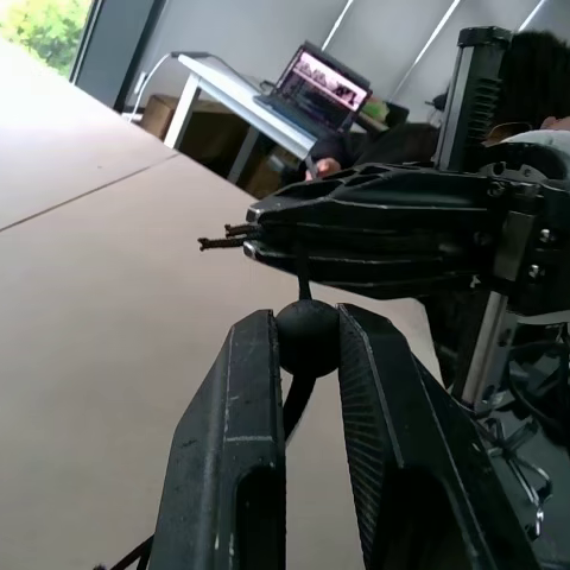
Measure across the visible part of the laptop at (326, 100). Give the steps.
Physical size ≈ 28.1 cm
Edge pixels: (283, 72), (354, 118)
Size in the image = √((354 - 283)² + (118 - 72)²) = 85 px
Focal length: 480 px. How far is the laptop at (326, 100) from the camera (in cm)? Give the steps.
Distance = focal length × physical size / size in the image = 480 × 28.1 / 85 = 158.7 cm
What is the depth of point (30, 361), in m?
0.242
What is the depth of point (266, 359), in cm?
8.0
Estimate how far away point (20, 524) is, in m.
0.180
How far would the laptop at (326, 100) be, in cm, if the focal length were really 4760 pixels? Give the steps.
Distance = focal length × physical size / size in the image = 4760 × 28.1 / 85 = 1573.6 cm
